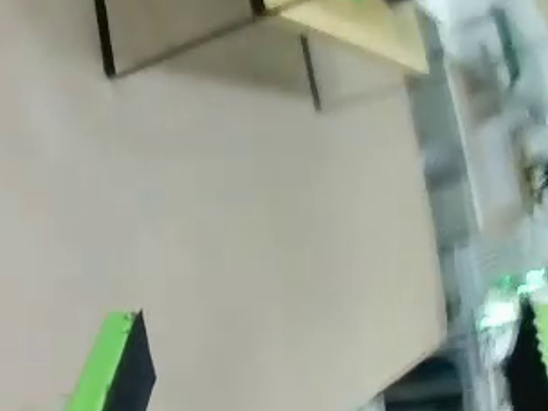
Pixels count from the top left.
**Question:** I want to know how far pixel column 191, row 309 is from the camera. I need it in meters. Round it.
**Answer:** Somewhere near 0.58 m.

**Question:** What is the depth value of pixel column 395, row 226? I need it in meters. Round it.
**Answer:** Somewhere near 1.05 m.

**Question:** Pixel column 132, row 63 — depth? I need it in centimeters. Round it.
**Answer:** About 56 cm from the camera.

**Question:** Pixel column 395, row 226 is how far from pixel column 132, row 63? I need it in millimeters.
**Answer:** Close to 606 mm.

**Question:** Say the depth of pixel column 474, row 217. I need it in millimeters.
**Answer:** Roughly 1941 mm.

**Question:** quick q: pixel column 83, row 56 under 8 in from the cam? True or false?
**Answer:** false

